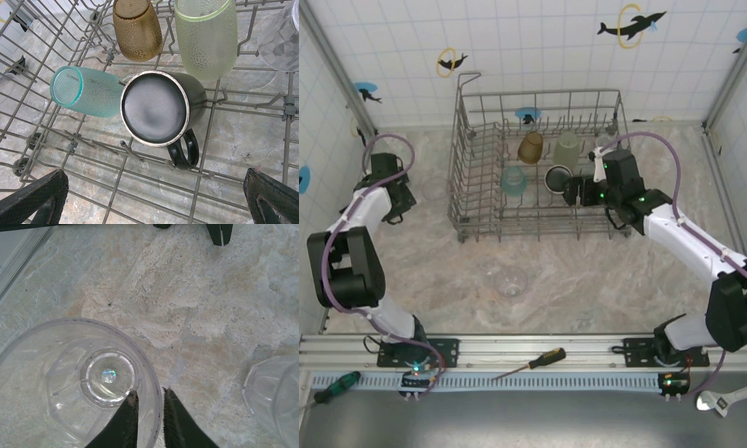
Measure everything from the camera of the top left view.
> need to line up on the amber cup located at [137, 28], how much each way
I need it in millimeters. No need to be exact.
left 23 and up 67
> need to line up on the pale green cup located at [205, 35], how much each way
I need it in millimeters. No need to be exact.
right 54 and up 62
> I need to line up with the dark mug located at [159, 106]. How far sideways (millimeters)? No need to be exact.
right 5
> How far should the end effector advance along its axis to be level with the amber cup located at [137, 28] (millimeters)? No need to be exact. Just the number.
196
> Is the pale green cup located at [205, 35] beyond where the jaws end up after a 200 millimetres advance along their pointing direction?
No.
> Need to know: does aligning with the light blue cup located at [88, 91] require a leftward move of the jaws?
Yes.
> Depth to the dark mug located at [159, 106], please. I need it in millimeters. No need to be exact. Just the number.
185
